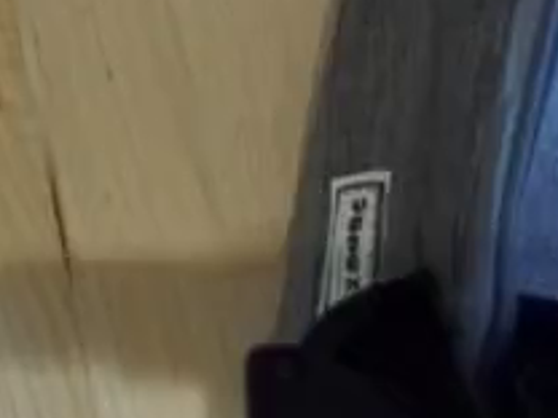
Q1. How far away does the surface at column 52, row 111 sit from the point where this was shot? I need it in centimetres. Tell me briefly.
A1. Depth: 27.6 cm.

Q2. Tell me how far into the scene the surface at column 167, row 320 sits, measured from the camera. I need it in centimetres. Tell me briefly.
A2. The surface at column 167, row 320 sits about 26.7 cm away.

Q3. Looking at this photo, what's the depth of the surface at column 218, row 33? I need it in centimetres. Tell me briefly.
A3. Roughly 28.1 cm from the viewpoint.

Q4. How far is the surface at column 89, row 140 located from the surface at column 52, row 111? I need it in centimetres. Tell me briefly.
A4. About 1.4 cm.

Q5. what's the real distance the surface at column 105, row 392 to the surface at column 167, row 320
I need it in centimetres. Tell me briefly.
A5. I'd say 2.6 cm.

Q6. Find the distance between the surface at column 33, row 57 and the camera. I need it in centimetres. Tell me briefly.
A6. 27.9 cm or so.

Q7. Tell me the distance between the surface at column 57, row 87 and the surface at column 218, row 33. I need it in centimetres. Tell me briefly.
A7. approx 4.8 cm

Q8. What's the camera depth reading for the surface at column 105, row 392? I need it in centimetres. Tell me briefly.
A8. 26.3 cm from the camera.

